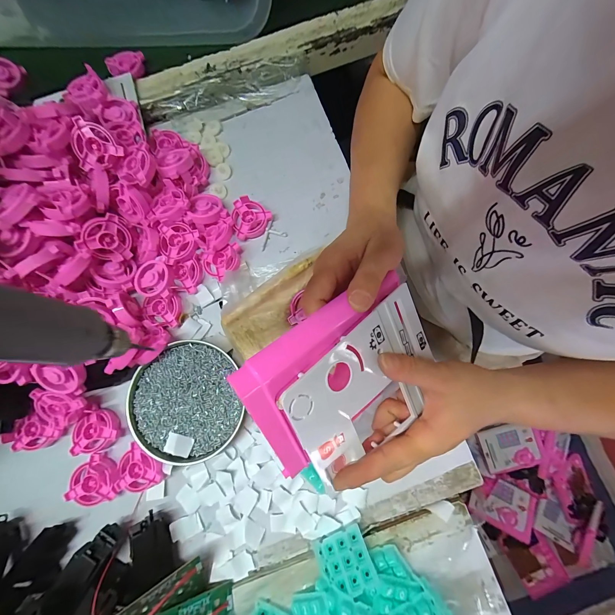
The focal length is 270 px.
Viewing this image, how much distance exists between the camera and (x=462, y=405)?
0.688ft

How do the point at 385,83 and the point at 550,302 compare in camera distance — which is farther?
the point at 385,83

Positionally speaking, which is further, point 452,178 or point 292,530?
point 292,530

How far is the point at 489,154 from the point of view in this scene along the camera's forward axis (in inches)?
7.52

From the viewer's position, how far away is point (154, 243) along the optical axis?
342 mm

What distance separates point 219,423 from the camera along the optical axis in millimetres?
326

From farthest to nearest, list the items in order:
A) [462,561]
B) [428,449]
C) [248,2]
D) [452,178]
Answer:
[248,2] → [462,561] → [452,178] → [428,449]

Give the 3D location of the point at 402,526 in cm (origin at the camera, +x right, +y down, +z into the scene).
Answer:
(10.6, 24.4, 30.2)

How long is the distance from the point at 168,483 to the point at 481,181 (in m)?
0.44

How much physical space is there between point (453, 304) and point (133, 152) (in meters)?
0.46

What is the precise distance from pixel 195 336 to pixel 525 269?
0.35m

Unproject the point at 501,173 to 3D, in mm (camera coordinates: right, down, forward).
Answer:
(130, -90, 182)

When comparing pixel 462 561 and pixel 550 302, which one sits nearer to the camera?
pixel 550 302

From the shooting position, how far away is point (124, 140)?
0.36 metres

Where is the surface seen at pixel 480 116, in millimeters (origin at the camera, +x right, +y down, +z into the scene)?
(127, -140, 199)

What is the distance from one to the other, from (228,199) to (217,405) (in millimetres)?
281

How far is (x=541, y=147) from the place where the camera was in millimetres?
163

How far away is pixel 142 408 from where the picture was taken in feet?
1.05

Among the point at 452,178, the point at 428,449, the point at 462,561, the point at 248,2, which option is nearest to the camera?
the point at 428,449

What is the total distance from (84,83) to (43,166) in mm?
153

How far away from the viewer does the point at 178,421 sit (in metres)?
0.33

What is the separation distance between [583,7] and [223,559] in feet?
1.71

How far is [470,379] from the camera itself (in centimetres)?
21.0
